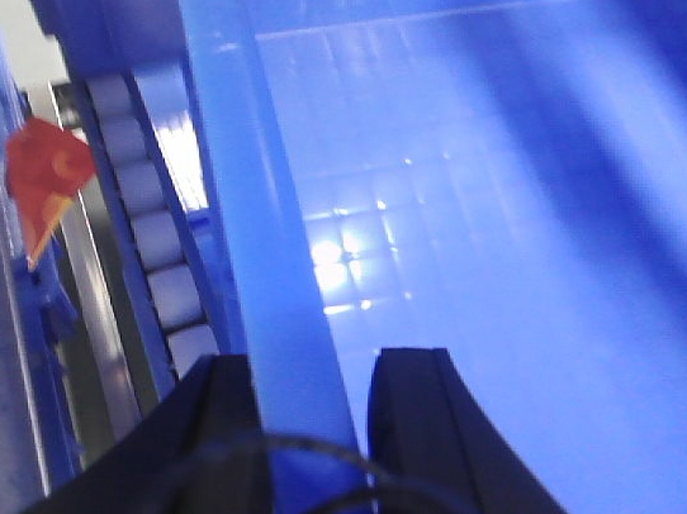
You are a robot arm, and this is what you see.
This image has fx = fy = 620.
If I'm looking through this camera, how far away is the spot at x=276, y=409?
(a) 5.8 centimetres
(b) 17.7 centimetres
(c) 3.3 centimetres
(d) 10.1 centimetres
d
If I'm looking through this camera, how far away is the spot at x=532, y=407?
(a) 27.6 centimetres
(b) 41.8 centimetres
a
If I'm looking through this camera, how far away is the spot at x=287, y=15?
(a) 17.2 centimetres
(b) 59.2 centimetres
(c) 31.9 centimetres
c
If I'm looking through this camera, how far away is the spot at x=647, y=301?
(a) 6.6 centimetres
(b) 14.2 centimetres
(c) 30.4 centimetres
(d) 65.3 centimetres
c
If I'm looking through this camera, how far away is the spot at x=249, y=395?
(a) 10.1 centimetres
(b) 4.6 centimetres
a
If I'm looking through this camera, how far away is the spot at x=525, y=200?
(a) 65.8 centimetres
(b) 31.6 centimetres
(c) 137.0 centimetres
b
